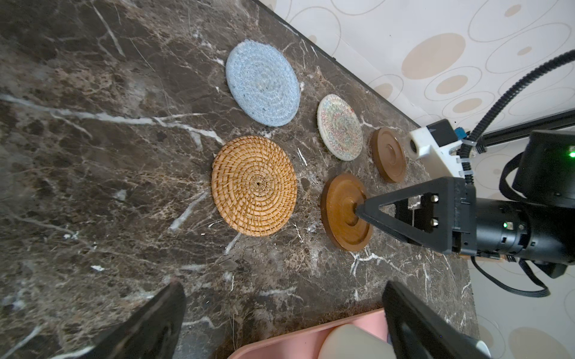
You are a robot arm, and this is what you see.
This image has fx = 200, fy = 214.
Based on the hand-eye camera, up or down to aim at the soft knitted grey-blue coaster @ (x=260, y=75)?
Up

How far do I shift left or right to line up with the soft knitted grey-blue coaster @ (x=260, y=75) (cm)? Don't use digits.
Left three centimetres

Still short of the wooden disc @ (x=348, y=231) after the jaws advance 23 centimetres straight ahead?
No

Is the rattan coaster @ (x=254, y=182) on the left or right of the gripper as seen in the photo?
Left

